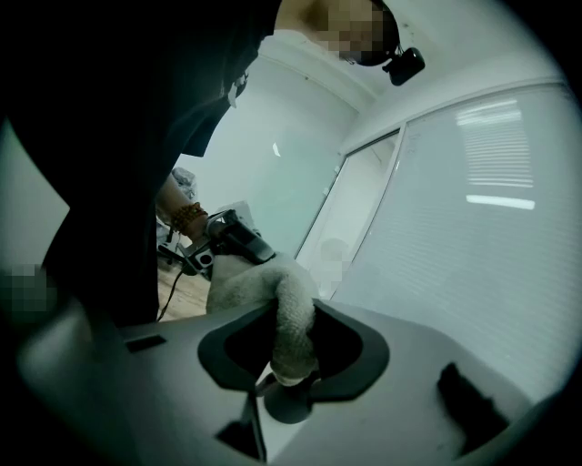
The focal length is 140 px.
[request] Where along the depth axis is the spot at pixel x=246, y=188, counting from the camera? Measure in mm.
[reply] 1655 millimetres
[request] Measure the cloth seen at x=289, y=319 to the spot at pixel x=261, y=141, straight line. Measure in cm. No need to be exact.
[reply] 200 centimetres
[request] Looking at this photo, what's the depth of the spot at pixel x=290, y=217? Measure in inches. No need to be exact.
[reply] 69 inches
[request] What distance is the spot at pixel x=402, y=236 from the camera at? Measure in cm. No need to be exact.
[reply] 56 centimetres
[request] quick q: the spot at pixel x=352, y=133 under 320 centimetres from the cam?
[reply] Yes
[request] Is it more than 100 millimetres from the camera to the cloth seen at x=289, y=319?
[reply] No
